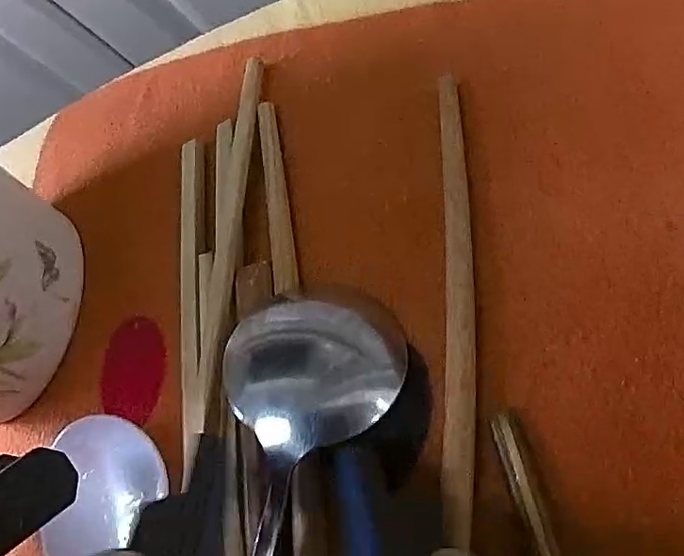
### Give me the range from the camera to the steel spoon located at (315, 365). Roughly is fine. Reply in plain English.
The camera depth at the steel spoon located at (315, 365) is 12 cm.

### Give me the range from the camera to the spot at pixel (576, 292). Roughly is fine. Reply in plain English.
The camera depth at the spot at pixel (576, 292) is 12 cm.

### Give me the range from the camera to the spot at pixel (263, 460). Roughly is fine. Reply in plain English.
The camera depth at the spot at pixel (263, 460) is 12 cm.

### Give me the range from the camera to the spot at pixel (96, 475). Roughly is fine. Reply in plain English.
The camera depth at the spot at pixel (96, 475) is 15 cm.

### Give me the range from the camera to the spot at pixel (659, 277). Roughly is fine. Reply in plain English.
The camera depth at the spot at pixel (659, 277) is 11 cm.

